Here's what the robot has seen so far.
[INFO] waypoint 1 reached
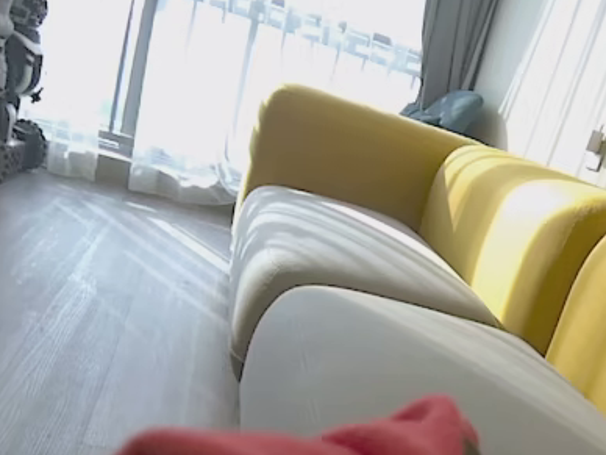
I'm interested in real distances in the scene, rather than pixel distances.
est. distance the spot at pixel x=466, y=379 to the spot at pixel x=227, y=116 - 9.4 feet
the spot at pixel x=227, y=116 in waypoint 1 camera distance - 12.5 feet
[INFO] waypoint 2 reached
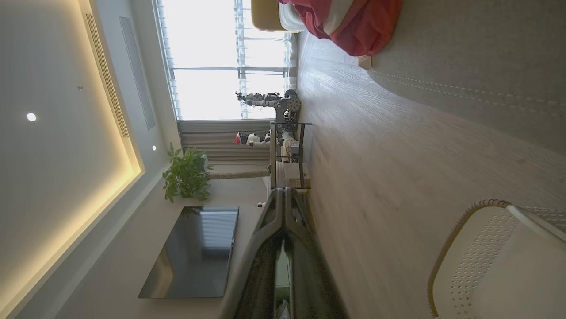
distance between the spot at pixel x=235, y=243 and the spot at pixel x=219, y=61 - 9.6 feet
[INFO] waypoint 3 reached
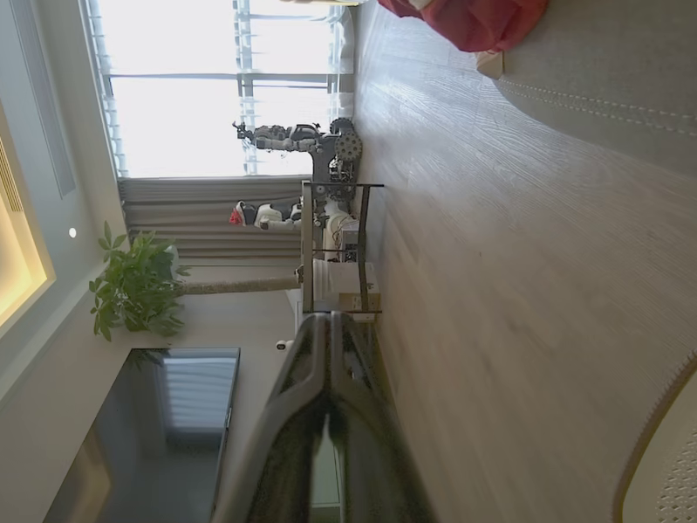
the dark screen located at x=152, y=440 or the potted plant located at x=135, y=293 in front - The dark screen
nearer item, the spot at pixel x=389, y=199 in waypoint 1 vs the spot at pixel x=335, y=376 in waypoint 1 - The spot at pixel x=335, y=376 in waypoint 1
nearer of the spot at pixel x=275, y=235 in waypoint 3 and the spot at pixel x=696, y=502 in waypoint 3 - The spot at pixel x=696, y=502 in waypoint 3
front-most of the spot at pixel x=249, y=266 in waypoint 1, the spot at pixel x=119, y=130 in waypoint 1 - The spot at pixel x=249, y=266 in waypoint 1
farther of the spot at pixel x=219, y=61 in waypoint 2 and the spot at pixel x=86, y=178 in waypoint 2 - The spot at pixel x=219, y=61 in waypoint 2
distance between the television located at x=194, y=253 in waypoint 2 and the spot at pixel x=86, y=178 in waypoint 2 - 5.4 feet
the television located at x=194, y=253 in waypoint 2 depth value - 8.0 feet
